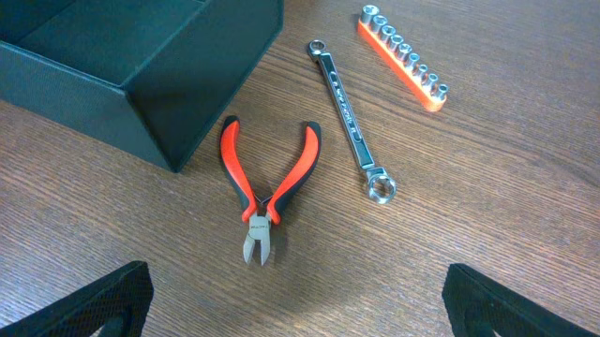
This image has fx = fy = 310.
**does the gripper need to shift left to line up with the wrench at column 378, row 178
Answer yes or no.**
no

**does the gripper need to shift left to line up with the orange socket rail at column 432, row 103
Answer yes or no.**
no

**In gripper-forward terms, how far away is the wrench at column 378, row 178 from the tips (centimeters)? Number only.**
11.4

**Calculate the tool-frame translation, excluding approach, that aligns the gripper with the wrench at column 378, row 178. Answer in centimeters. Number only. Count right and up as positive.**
(5.4, -2.2)

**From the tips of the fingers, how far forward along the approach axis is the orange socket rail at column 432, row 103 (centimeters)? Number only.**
17.6

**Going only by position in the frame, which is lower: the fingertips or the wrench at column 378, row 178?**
the fingertips

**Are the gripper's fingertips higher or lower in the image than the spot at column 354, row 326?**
higher

